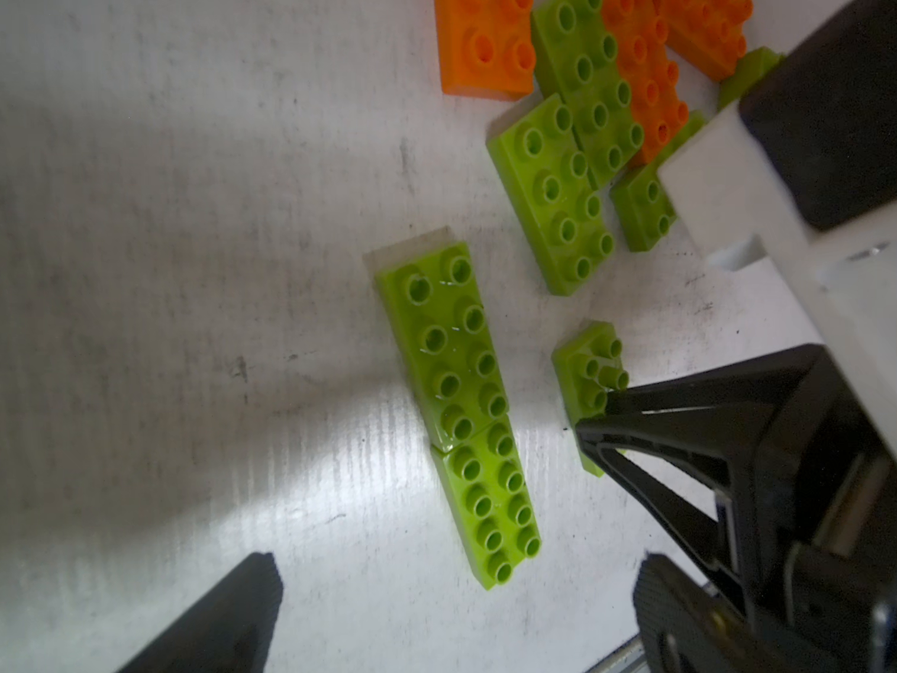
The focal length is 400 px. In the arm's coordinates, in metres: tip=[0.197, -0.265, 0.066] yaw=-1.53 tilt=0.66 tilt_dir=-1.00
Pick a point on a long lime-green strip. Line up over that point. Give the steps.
Long lime-green strip: at (457, 408)
Spot straight below the gripper: (374, 484)
Offset right in the image ≈ 0.027 m
Offset up in the image ≈ 0.024 m
Image right, in the arm's axes = (cos(yaw), sin(yaw)) = (cos(-1.53), sin(-1.53)) = (0.041, -0.999)
Image up, in the arm's axes = (-sin(yaw), cos(yaw)) = (0.999, 0.041)
Move = offset right · image right + offset up · image up = 0.027 · (0.041, -0.999) + 0.024 · (0.999, 0.041) = (0.025, -0.026) m
New position = tip + move = (0.197, -0.265) + (0.025, -0.026) = (0.222, -0.291) m
Length of the move = √(0.025² + (-0.026)²) = 0.036 m
Lined up before moving (within 0.02 m)? 0.036 ≥ 0.02, so no
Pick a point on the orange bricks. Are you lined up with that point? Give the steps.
Orange bricks: at (482, 51)
Spot straight below the gripper: (374, 484)
Offset right in the image ≈ 0.034 m
Offset up in the image ≈ 0.131 m
Image right, in the arm's axes = (cos(yaw), sin(yaw)) = (cos(-1.53), sin(-1.53)) = (0.041, -0.999)
Image up, in the arm's axes = (-sin(yaw), cos(yaw)) = (0.999, 0.041)
Move = offset right · image right + offset up · image up = 0.034 · (0.041, -0.999) + 0.131 · (0.999, 0.041) = (0.132, -0.029) m
New position = tip + move = (0.197, -0.265) + (0.132, -0.029) = (0.329, -0.294) m
Length of the move = √(0.132² + (-0.029)²) = 0.135 m
Lined up (within 0.02 m)? 0.135 ≥ 0.02, so no
